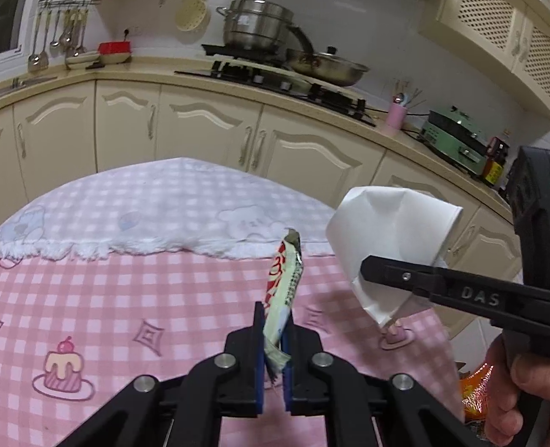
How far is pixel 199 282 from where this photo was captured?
223 mm

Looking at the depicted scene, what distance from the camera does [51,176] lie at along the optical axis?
0.799m

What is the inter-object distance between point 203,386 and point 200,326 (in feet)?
0.460

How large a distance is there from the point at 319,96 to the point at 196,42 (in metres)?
0.835

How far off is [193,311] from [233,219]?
136mm

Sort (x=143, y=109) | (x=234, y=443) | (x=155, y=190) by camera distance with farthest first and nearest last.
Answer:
(x=143, y=109) → (x=155, y=190) → (x=234, y=443)

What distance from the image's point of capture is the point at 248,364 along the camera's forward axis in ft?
0.239

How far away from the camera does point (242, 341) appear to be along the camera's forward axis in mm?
85

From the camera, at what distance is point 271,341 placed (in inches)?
3.67

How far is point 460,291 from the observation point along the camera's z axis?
107mm

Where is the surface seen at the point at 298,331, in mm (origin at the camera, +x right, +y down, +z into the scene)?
(9, 41, 92)

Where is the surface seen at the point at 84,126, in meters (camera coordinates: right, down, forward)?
(-0.861, -0.463, 0.890)

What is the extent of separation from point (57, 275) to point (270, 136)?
0.735m

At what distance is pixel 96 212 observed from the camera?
0.832 ft

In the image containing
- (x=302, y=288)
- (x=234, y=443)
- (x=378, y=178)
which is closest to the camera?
(x=234, y=443)

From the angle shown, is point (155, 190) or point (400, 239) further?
point (155, 190)

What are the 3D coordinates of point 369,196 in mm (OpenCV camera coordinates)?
(69, -21, 181)

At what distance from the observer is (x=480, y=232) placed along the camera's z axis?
73.9 cm

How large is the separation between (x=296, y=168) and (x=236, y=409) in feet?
2.694

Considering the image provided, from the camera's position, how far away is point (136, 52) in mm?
1251

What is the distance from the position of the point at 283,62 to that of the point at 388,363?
109.0cm

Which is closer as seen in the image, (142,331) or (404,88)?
(142,331)

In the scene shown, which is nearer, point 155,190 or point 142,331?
point 142,331
